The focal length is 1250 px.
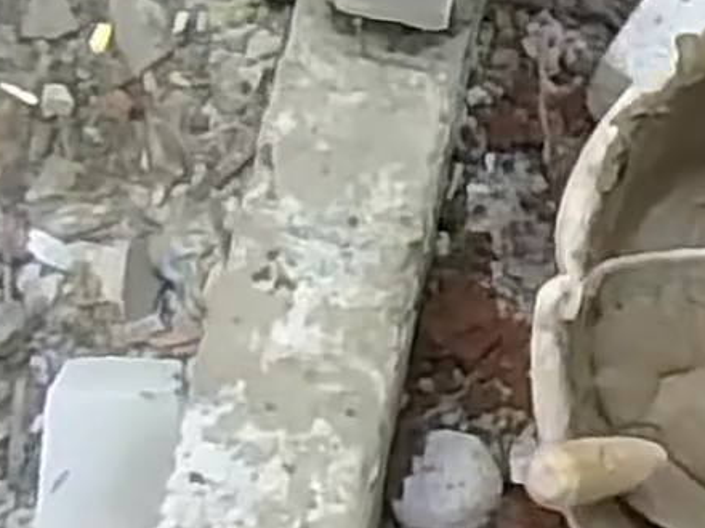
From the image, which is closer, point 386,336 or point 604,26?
point 386,336

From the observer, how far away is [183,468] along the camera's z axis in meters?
0.821

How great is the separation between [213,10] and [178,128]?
142mm

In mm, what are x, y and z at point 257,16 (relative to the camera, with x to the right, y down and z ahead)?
(-98, -259, 1328)

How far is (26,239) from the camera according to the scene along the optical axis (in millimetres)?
1223

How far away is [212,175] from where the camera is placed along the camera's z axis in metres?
1.265

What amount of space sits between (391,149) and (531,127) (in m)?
0.195

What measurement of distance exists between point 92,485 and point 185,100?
0.477m

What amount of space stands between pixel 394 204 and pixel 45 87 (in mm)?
549

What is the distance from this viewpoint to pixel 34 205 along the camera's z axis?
4.081 feet

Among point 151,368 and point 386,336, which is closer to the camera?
point 386,336

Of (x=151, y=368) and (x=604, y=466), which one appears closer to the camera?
(x=604, y=466)

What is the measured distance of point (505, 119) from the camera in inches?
41.17

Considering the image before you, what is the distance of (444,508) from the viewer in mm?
931

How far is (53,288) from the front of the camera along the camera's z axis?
1201mm

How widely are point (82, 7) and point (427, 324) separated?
57.9cm

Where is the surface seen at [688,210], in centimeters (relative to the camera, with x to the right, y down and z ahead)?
(22.2, -3.5, 80.9)

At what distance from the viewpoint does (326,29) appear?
0.934 m

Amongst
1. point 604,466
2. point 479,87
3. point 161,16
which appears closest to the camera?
point 604,466

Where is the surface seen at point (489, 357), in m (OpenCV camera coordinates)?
(0.109, 0.074, 0.988)

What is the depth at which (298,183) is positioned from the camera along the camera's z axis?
88.7 cm

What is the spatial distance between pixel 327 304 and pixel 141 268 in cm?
39.5

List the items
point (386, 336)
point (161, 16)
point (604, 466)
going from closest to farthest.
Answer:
point (604, 466) → point (386, 336) → point (161, 16)
